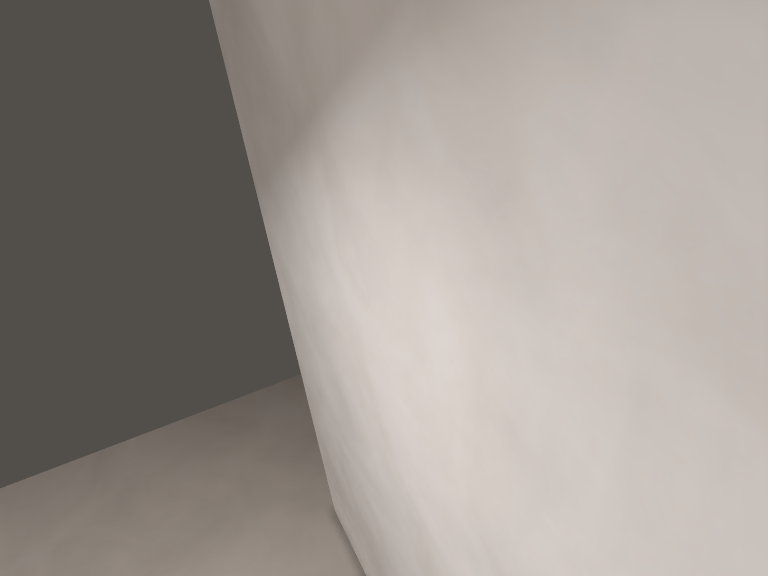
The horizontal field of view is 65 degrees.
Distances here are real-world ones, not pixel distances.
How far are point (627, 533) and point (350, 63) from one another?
0.595 meters

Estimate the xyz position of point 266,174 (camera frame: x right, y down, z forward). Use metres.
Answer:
(-0.290, -0.280, 1.492)

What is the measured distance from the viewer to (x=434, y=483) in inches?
39.60

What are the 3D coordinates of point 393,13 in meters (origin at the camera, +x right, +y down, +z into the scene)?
(0.009, -0.273, 0.602)

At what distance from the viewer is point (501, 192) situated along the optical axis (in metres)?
0.524

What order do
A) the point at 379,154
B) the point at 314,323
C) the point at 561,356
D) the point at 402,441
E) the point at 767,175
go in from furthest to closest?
1. the point at 314,323
2. the point at 402,441
3. the point at 379,154
4. the point at 561,356
5. the point at 767,175

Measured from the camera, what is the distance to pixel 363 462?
1539 mm

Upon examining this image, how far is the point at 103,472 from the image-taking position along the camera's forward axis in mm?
2797

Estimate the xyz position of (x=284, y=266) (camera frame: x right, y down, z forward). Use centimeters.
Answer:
(-27.7, -6.0, 168.5)

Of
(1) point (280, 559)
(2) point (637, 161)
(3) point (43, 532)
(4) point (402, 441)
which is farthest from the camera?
(3) point (43, 532)

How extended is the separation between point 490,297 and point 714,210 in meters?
0.290

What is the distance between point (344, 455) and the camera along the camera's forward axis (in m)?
1.784

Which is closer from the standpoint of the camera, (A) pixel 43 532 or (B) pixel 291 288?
(B) pixel 291 288

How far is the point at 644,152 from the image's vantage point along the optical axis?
36.3cm

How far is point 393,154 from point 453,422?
36.8 centimetres

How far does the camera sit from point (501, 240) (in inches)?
21.68

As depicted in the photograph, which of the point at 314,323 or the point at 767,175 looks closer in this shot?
the point at 767,175

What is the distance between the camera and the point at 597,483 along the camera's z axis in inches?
20.99

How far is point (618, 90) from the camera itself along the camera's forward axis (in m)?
0.366

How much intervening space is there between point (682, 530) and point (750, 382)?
0.160 m

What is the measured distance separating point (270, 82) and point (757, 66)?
99.8 centimetres

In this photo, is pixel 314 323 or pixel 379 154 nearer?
pixel 379 154
